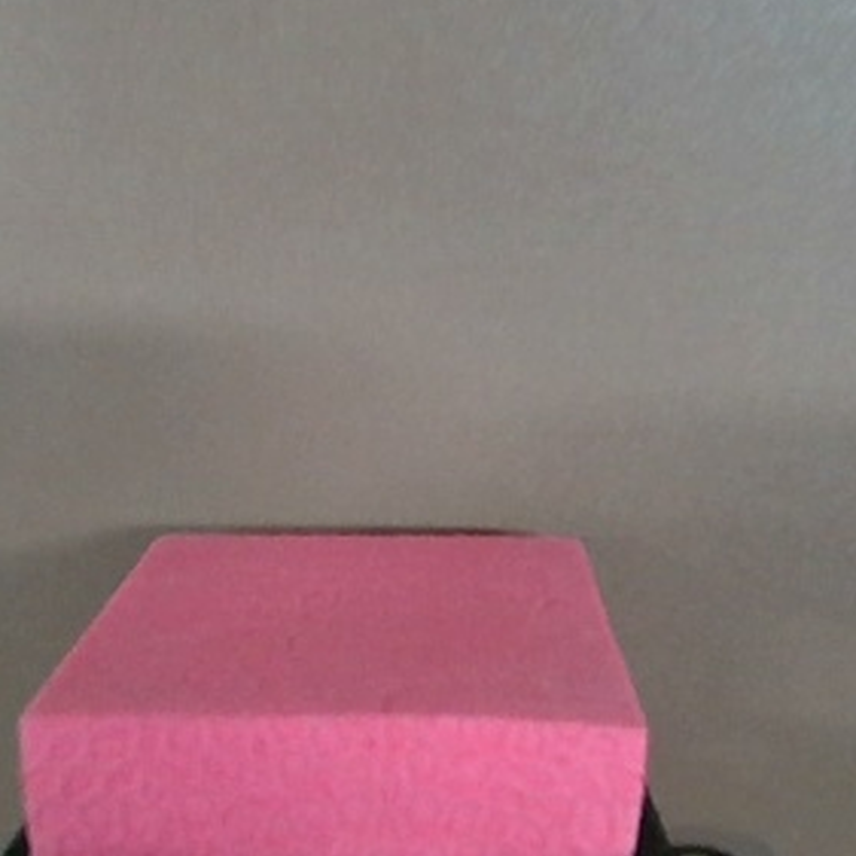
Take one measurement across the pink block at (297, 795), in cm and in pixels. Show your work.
Real size ≈ 5.8 cm
Endpoints: (25, 795), (641, 795)
Size in the image = 641 − 25 = 616 px
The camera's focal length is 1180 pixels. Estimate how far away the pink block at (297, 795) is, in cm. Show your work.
Distance from the camera = focal length × real size ÷ size in the image = 1180 × 5.8 ÷ 616 = 11.1 cm
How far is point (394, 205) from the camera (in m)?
0.177
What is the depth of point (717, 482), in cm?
18.2
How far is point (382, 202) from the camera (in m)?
0.177
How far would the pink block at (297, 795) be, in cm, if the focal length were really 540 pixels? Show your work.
Distance from the camera = focal length × real size ÷ size in the image = 540 × 5.8 ÷ 616 = 5.1 cm
